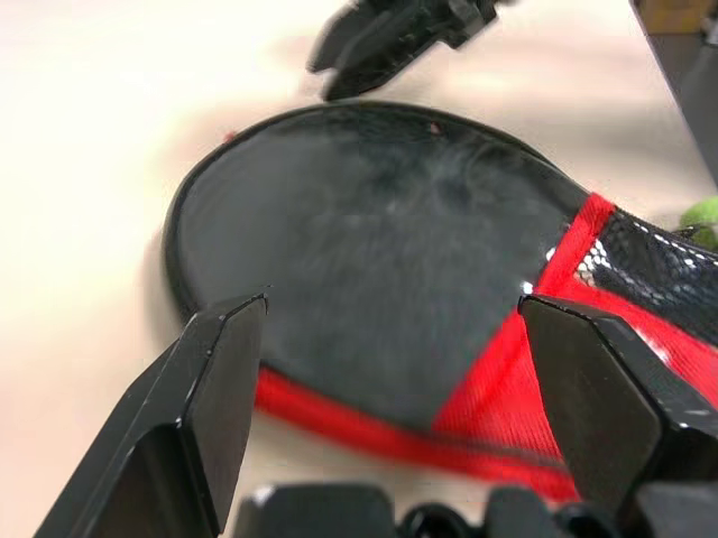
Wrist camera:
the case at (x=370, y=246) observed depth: 17.3 centimeters
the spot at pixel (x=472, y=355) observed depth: 13.8 centimeters
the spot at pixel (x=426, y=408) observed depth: 12.4 centimeters
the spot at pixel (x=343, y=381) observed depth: 12.7 centimeters
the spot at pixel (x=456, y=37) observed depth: 23.6 centimeters
